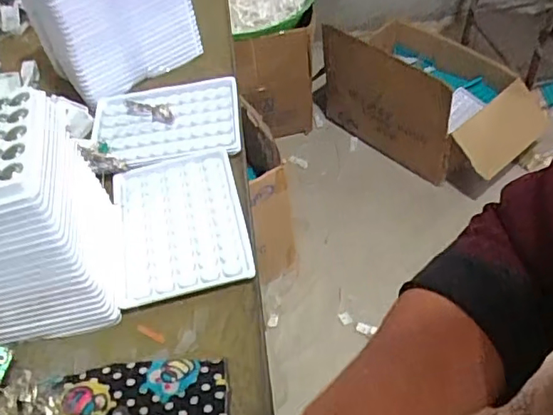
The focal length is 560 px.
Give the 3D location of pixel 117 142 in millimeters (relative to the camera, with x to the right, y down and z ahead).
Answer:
(-138, -56, 486)

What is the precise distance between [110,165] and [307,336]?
0.745 m

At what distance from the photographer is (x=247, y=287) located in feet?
1.247

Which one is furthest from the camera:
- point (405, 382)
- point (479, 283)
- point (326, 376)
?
point (326, 376)

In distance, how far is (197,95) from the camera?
0.511 metres

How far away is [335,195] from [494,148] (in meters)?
0.379

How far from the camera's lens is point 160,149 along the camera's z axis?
18.59 inches

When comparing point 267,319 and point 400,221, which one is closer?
point 267,319

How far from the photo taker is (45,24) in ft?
1.602

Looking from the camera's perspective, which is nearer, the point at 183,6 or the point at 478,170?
the point at 183,6

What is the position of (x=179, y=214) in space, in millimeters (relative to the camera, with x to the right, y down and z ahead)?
(-74, 6, 421)

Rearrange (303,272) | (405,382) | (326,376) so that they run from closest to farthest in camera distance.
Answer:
(405,382)
(326,376)
(303,272)

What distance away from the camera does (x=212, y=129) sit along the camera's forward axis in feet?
1.580

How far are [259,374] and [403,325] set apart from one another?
94 mm

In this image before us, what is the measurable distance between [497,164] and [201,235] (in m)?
1.072

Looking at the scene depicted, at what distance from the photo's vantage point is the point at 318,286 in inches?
46.71

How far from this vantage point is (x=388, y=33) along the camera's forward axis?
148.3 cm

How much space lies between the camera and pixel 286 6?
4.421ft

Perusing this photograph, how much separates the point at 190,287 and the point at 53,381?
102mm

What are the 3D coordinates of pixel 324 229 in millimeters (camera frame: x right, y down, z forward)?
(109, 49, 1267)

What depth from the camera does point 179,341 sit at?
0.358 metres

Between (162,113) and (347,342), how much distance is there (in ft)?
2.441

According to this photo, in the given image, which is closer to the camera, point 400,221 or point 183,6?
point 183,6
